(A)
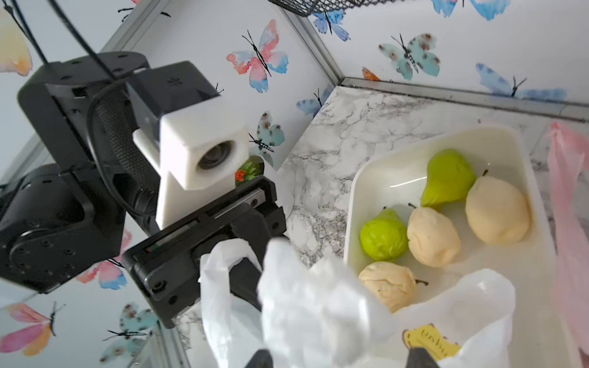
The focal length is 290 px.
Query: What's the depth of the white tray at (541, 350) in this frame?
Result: 268 millimetres
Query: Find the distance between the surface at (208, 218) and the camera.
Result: 179 millimetres
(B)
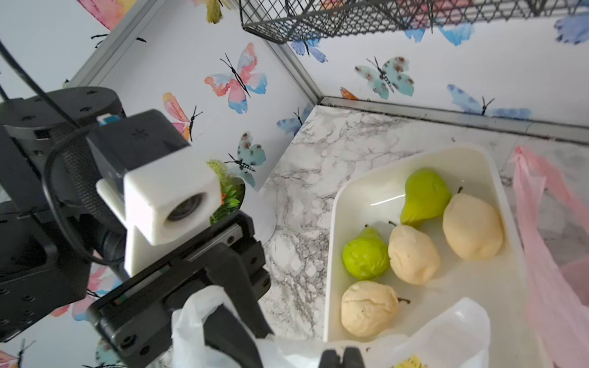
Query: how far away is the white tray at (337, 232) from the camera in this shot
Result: 458 millimetres
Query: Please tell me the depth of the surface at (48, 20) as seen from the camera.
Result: 553 millimetres
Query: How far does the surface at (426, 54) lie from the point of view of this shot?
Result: 475 millimetres
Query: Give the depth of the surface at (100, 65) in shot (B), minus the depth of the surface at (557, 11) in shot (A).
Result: 247 millimetres
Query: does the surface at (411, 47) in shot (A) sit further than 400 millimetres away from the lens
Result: yes
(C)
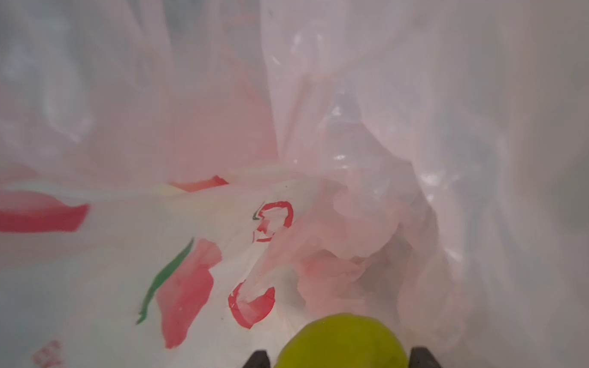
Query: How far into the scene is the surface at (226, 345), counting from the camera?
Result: 187 millimetres
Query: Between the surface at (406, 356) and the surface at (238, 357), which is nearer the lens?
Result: the surface at (406, 356)
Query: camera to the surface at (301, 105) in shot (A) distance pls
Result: 815 millimetres
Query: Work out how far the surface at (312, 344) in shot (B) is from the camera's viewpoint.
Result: 142 millimetres
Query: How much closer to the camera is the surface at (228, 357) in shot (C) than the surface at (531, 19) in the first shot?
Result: 165 millimetres
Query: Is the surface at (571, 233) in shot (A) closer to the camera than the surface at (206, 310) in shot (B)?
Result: no
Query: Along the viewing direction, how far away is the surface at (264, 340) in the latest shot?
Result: 182 millimetres
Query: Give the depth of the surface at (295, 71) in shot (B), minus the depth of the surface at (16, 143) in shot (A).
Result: 205 millimetres
